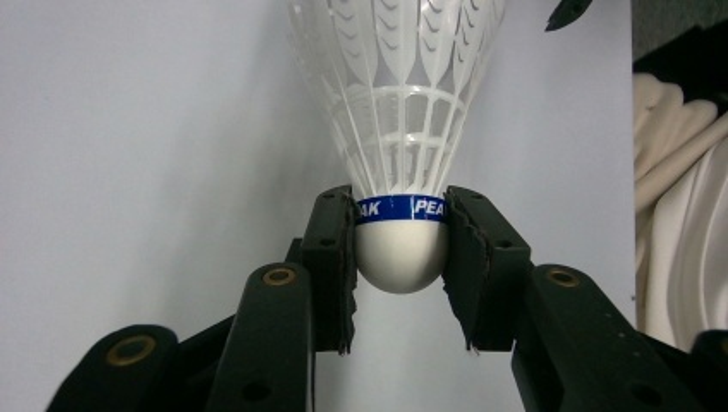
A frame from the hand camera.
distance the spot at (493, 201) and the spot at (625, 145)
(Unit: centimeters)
8.7 centimetres

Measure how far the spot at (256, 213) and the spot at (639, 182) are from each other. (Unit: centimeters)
26.2 centimetres

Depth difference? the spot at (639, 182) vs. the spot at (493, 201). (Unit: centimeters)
6.8 centimetres

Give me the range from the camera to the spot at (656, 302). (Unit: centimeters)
22.8 centimetres

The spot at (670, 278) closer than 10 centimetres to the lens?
No

